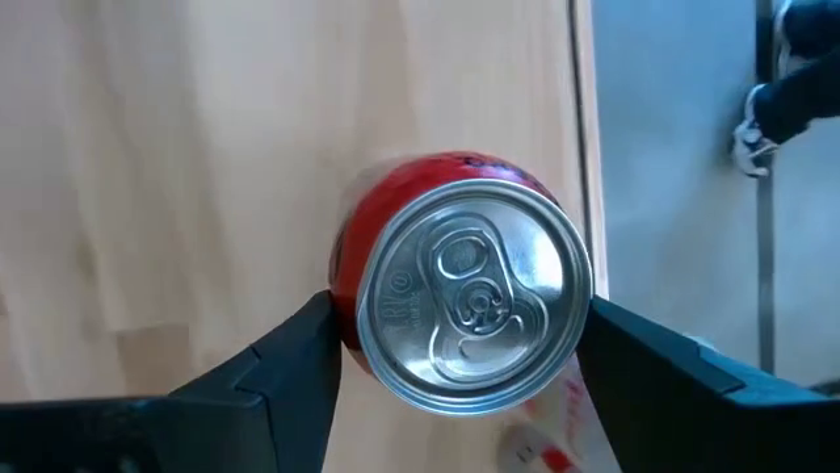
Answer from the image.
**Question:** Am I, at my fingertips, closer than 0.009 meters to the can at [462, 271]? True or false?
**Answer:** false

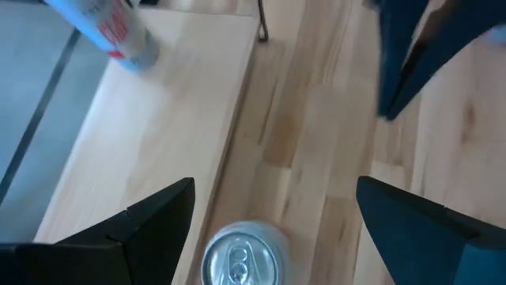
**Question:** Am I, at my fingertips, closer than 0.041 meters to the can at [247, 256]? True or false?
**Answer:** false

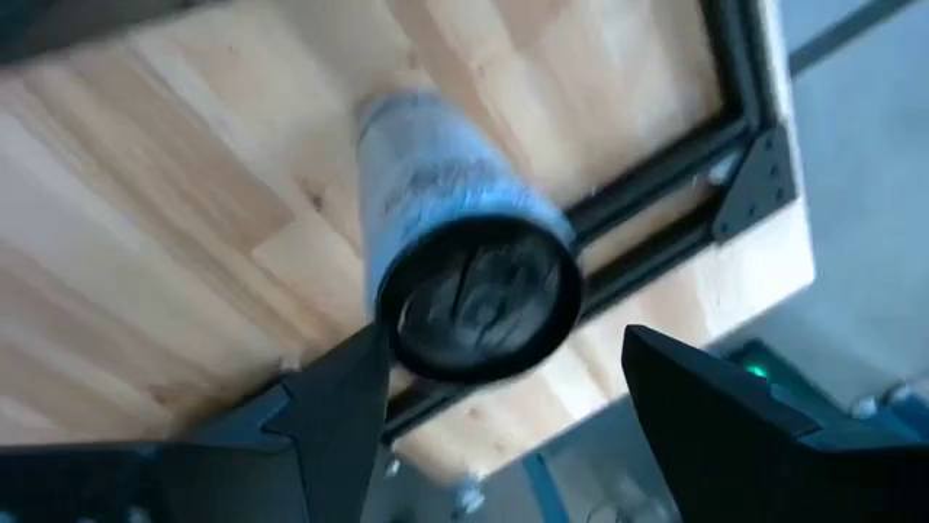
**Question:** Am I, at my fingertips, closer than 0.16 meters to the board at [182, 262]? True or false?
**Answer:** false

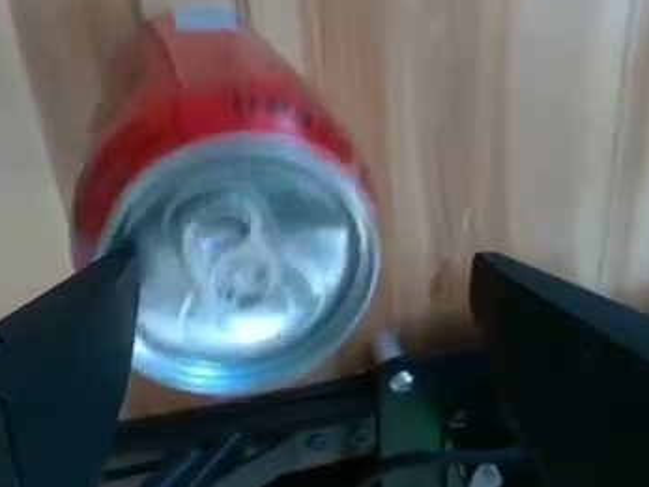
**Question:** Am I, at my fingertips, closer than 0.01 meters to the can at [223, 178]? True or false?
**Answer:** false

